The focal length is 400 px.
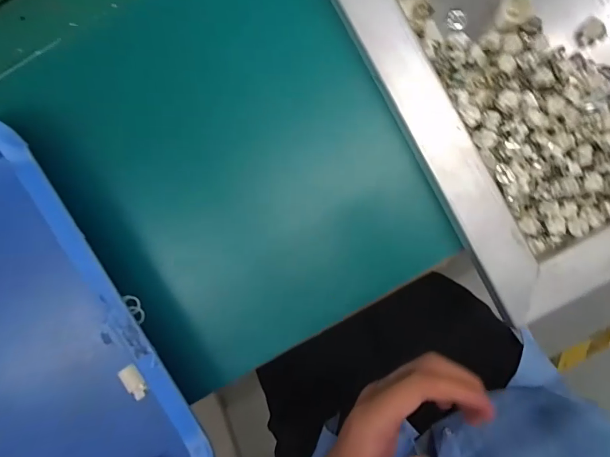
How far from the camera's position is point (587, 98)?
0.288 metres

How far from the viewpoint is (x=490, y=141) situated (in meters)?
0.288

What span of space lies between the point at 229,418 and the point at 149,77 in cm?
99.0

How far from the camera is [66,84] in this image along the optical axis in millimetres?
321

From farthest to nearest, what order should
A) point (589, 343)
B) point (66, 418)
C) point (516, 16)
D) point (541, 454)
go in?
1. point (589, 343)
2. point (66, 418)
3. point (541, 454)
4. point (516, 16)

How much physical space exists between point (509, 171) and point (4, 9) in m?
0.409

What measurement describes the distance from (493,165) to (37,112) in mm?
342

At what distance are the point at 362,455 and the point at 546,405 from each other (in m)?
0.197

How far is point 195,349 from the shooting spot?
1.169 ft

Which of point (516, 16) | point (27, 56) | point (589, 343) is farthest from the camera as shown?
point (589, 343)

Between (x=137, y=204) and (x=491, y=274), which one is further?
(x=137, y=204)

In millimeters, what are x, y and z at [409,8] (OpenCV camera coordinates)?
(81, -169, 302)

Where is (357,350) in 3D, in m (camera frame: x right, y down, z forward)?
(0.059, 0.135, 0.440)

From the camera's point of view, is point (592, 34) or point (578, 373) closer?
point (592, 34)

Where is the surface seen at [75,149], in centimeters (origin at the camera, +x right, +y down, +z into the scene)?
(-17.2, -6.0, 32.0)

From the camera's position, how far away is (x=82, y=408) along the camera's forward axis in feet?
2.194

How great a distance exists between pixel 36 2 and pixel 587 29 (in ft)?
1.401

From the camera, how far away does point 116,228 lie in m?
0.337

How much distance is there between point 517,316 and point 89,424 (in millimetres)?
672

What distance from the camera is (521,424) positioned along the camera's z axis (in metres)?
0.337

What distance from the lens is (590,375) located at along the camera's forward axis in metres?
1.008

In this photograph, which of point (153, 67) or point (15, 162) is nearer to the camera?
point (15, 162)

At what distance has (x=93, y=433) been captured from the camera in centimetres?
66.5
